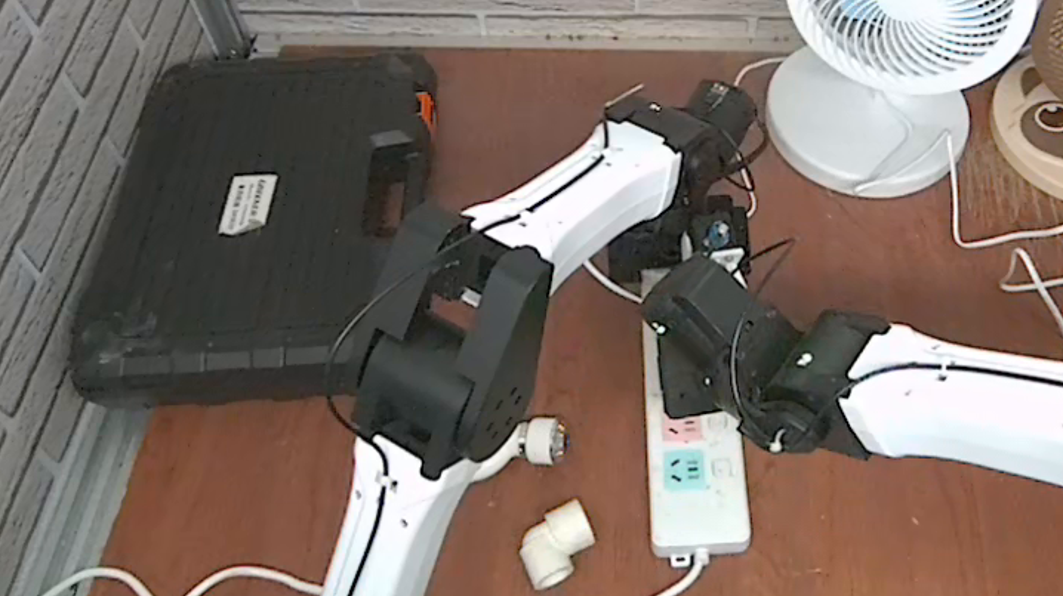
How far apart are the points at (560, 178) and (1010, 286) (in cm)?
52.4
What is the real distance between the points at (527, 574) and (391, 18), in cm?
66.9
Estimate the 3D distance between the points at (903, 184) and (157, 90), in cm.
75.7
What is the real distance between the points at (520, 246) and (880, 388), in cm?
21.8
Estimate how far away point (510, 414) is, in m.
0.618
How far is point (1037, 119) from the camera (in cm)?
113.3
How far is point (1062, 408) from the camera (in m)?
0.530
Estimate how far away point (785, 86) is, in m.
1.168
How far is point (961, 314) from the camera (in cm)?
101.8
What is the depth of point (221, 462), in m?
0.922
